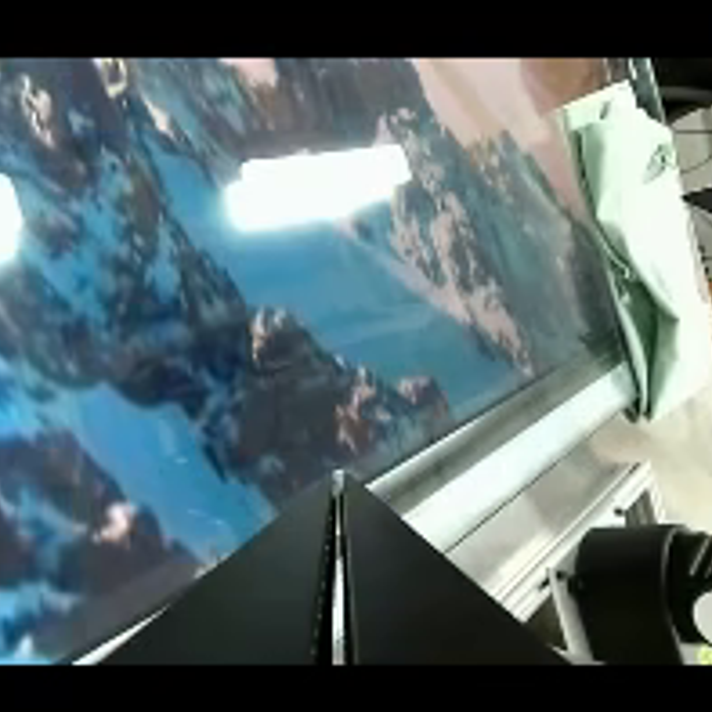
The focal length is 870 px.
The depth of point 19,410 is 36.1 centimeters.
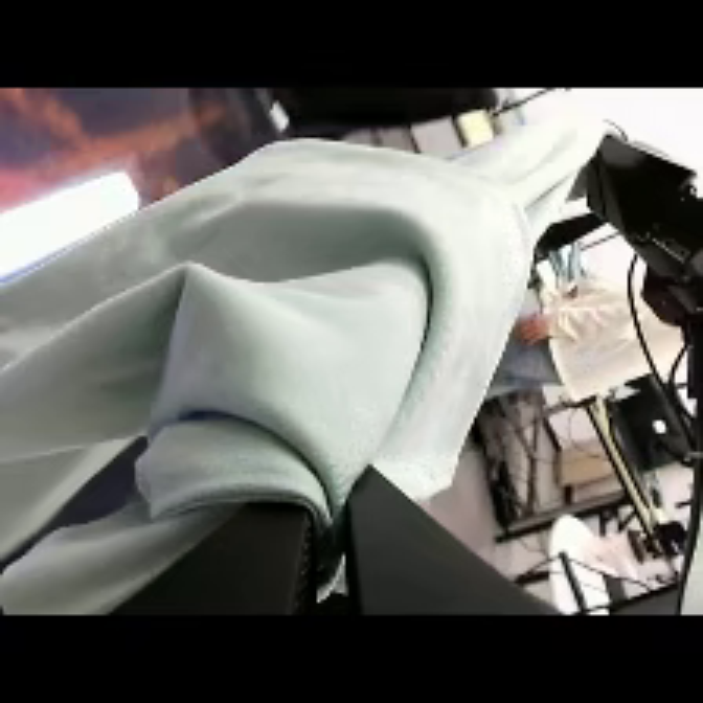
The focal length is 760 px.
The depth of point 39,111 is 66.7 centimeters.
